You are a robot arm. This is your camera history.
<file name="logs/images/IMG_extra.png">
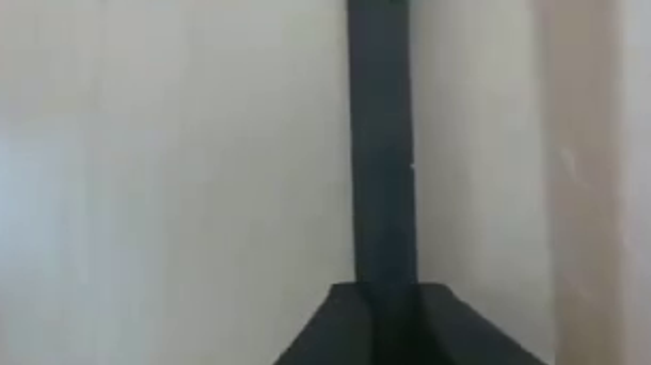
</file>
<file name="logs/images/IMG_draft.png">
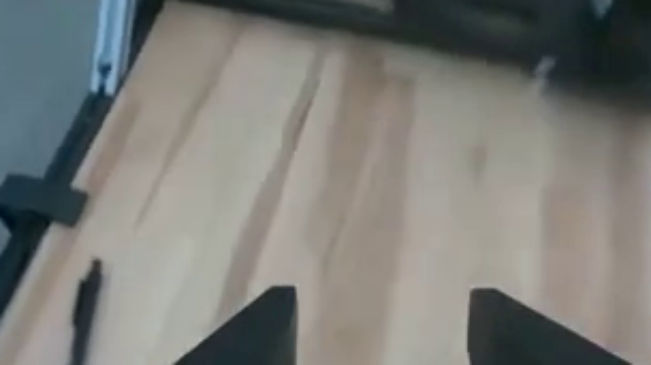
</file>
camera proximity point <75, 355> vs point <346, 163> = point <75, 355>
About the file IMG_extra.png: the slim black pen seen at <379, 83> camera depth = 10 centimetres
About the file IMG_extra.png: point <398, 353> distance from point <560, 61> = 5 centimetres
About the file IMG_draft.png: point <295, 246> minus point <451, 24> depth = -8 centimetres
